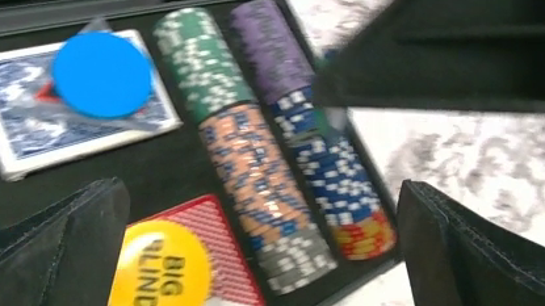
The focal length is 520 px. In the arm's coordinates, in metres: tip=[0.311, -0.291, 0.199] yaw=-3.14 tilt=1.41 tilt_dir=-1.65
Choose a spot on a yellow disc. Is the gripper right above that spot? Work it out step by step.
Yellow disc: at (164, 269)
Going straight down, the gripper lands at: (165, 274)
Gap right in the picture: about -0.001 m
Gap up in the picture: about 0.002 m
Picture right, in the arm's axes = (cos(yaw), sin(yaw)) = (cos(-3.14), sin(-3.14)) = (-1.000, -0.002)
Picture up, in the arm's axes = (-sin(yaw), cos(yaw)) = (0.002, -1.000)
Move = gap right * picture right + gap up * picture up = -0.001 * (-1.000, -0.002) + 0.002 * (0.002, -1.000) = (0.001, -0.002) m
New position = tip + move = (0.311, -0.291) + (0.001, -0.002) = (0.312, -0.293) m
Distance to move = sqrt(0.001^2 + (-0.002)^2) = 0.002 m
Lined up (within 0.02 m)? 0.002 < 0.02, so yes
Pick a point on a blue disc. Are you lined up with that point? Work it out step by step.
Blue disc: at (100, 70)
Going straight down, the gripper lands at: (165, 274)
Gap right in the picture: about -0.046 m
Gap up in the picture: about 0.097 m
Picture right, in the arm's axes = (cos(yaw), sin(yaw)) = (cos(-3.14), sin(-3.14)) = (-1.000, -0.002)
Picture up, in the arm's axes = (-sin(yaw), cos(yaw)) = (0.002, -1.000)
Move = gap right * picture right + gap up * picture up = -0.046 * (-1.000, -0.002) + 0.097 * (0.002, -1.000) = (0.046, -0.097) m
New position = tip + move = (0.311, -0.291) + (0.046, -0.097) = (0.357, -0.388) m
Distance to move = sqrt(0.046^2 + (-0.097)^2) = 0.107 m
Lined up (within 0.02 m)? 0.107 >= 0.02, so no
